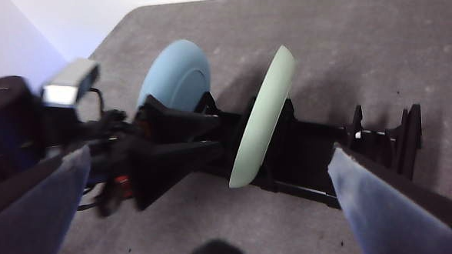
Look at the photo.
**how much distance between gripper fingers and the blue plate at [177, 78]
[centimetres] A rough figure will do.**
35 centimeters

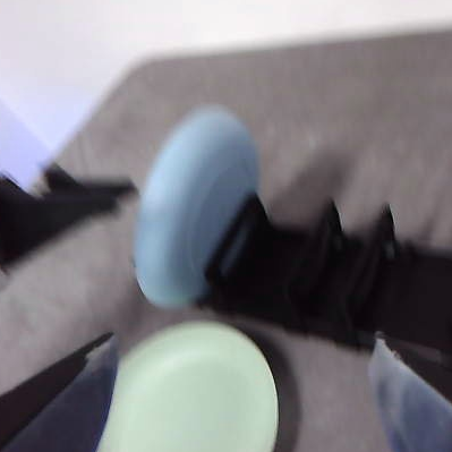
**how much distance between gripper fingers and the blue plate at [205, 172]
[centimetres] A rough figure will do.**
31 centimeters

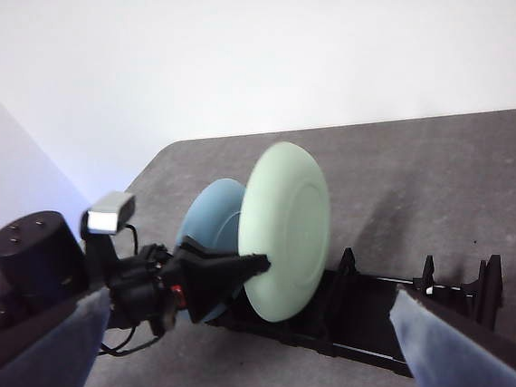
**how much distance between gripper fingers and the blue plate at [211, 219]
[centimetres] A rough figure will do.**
35 centimeters

